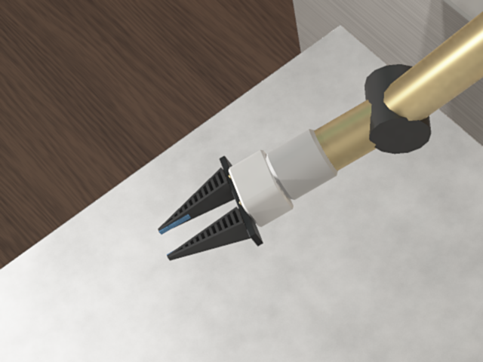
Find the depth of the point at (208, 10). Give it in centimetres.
324
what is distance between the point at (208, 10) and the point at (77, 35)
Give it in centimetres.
26
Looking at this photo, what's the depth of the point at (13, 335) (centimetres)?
188
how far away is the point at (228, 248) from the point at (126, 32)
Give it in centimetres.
139
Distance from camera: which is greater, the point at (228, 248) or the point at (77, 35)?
point at (77, 35)
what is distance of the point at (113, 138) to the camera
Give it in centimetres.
309
